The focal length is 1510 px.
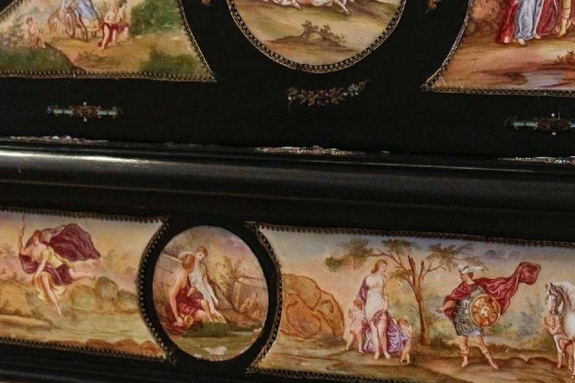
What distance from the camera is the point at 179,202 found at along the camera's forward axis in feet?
6.92

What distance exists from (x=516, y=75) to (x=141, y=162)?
532mm

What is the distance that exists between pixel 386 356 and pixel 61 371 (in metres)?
0.52

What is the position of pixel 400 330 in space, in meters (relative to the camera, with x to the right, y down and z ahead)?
(0.15, 0.18, 1.99)

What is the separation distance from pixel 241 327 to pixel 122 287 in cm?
20

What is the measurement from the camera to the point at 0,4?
7.33 feet

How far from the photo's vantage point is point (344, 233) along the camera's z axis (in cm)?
201

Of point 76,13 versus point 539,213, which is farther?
point 76,13

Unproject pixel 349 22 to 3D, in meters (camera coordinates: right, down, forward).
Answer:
(0.08, -0.23, 2.01)

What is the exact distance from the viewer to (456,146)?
1927 mm

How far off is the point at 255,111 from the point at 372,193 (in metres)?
0.23

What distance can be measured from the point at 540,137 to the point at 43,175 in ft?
2.36

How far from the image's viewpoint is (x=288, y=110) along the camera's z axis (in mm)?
2039

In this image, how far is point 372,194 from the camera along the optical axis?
6.31 ft

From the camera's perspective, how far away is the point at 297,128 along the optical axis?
2.03 metres

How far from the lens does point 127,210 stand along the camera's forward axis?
217 centimetres

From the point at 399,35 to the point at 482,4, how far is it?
118 millimetres

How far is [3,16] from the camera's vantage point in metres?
2.23

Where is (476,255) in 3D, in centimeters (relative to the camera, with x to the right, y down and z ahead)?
(24, 8, 193)

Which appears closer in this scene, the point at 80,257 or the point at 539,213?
the point at 539,213
